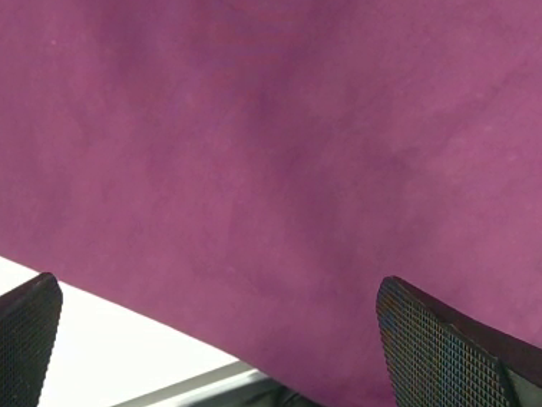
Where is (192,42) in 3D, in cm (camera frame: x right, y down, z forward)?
(-3.7, -7.6, 26.1)

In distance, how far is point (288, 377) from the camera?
14.13 inches

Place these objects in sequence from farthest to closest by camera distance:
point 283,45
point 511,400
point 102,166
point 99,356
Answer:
point 99,356 → point 102,166 → point 283,45 → point 511,400

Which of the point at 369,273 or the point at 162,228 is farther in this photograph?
the point at 369,273

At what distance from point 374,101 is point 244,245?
4.17 inches

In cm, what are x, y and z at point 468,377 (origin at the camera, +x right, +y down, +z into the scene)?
(3.3, 3.0, 9.8)

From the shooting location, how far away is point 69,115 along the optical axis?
0.27 m

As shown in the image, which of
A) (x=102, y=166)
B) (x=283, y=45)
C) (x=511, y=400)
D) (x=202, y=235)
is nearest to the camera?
(x=511, y=400)

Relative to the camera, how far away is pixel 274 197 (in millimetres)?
304

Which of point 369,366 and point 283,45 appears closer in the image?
point 283,45

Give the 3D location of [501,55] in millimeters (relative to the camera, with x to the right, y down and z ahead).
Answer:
(109, -71, 276)

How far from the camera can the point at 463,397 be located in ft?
0.33

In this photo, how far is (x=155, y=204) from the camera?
0.988ft

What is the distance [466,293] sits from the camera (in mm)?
344

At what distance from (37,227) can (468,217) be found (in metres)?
0.24

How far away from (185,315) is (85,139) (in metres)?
0.12

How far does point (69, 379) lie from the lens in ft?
1.18

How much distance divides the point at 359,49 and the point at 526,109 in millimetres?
92

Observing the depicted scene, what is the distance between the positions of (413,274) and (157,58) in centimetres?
19.1

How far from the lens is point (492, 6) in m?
0.26

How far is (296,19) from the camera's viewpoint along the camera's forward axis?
10.24 inches

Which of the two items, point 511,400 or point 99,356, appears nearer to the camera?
point 511,400

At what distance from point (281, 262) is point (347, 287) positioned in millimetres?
44
